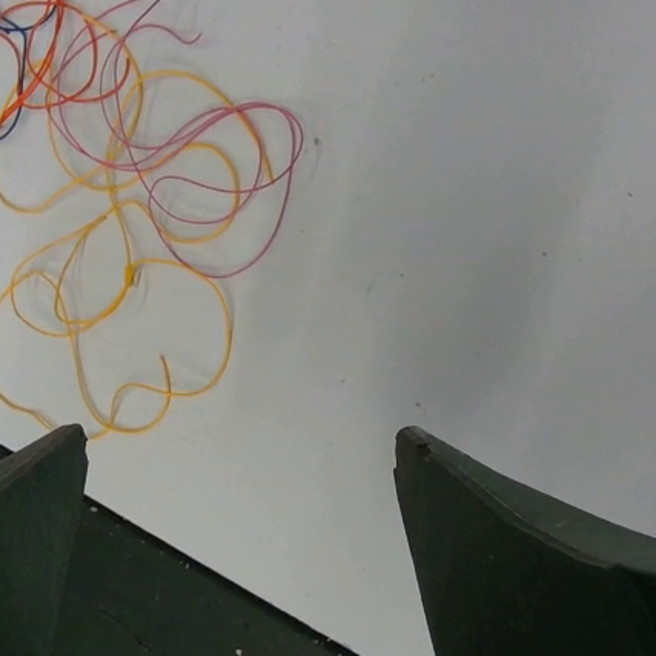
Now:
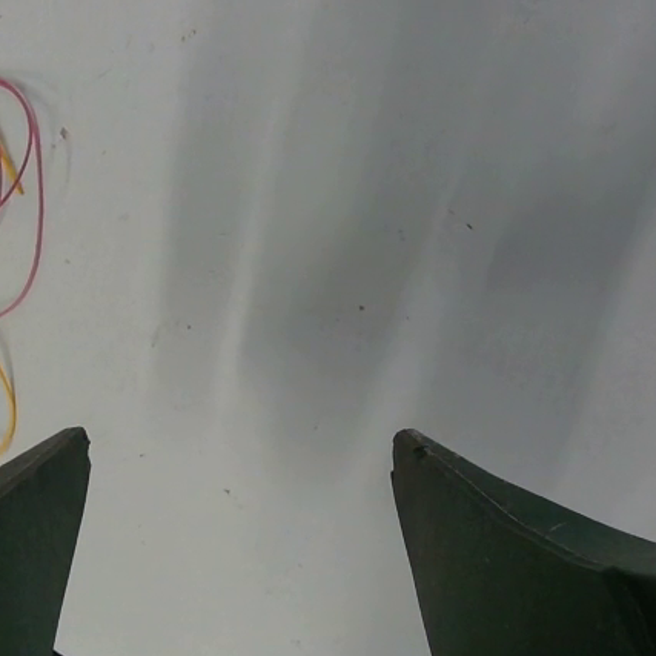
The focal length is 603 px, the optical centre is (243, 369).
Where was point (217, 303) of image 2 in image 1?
[427, 257]
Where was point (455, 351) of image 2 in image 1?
[616, 282]
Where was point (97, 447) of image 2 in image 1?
[301, 378]
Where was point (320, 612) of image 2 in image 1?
hidden
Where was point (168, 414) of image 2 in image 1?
[372, 345]
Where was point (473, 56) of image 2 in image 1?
[636, 88]
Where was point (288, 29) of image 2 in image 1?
[503, 74]
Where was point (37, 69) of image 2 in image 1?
[302, 99]
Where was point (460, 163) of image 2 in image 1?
[624, 155]
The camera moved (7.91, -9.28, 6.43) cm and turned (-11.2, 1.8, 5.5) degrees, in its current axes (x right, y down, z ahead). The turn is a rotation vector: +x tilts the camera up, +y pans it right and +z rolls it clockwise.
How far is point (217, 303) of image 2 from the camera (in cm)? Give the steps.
Same point in image 1: (427, 257)
Lens distortion: small
With the camera's turn undone = (427, 257) rotated by (11.2, -1.8, -5.5) degrees = (399, 113)
Parallax in y = 113 - 303 = -190 px
Pixels from centre = 113 - 369 = -256 px
Depth = (focal length * move down - pixels from centre * move ahead) / parallax = (603 * (-9.28) - (-256) * 6.43) / (-190) = (-5595.84 - (-1646.08)) / (-190) = -3949.76 / (-190) = 20.8 cm
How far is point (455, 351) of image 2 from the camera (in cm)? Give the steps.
Same point in image 1: (616, 282)
Lens distortion: small
With the camera's turn undone = (616, 282) rotated by (11.2, -1.8, -5.5) degrees = (594, 123)
Parallax in y = 123 - 351 = -228 px
Pixels from centre = 123 - 369 = -246 px
Depth = (focal length * move down - pixels from centre * move ahead) / parallax = (603 * (-9.28) - (-246) * 6.43) / (-228) = (-5595.84 - (-1581.78)) / (-228) = -4014.06 / (-228) = 17.6 cm
